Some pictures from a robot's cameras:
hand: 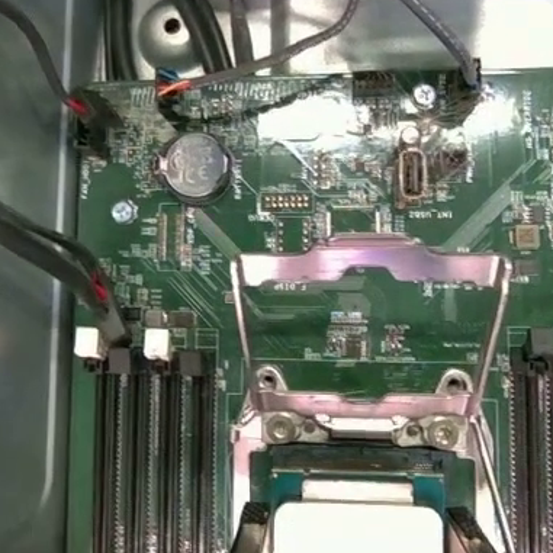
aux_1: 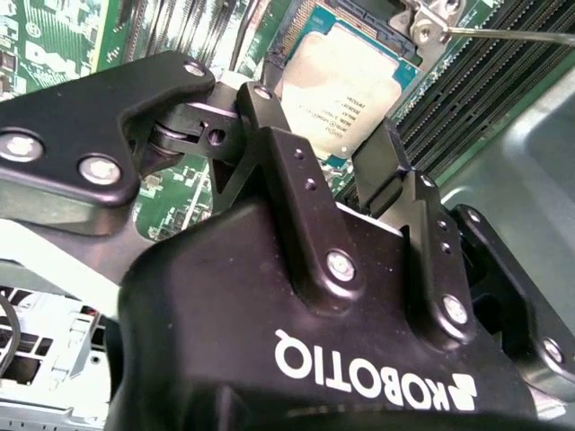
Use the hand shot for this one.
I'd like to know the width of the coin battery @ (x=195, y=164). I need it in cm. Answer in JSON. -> {"estimate_cm": 2.2}
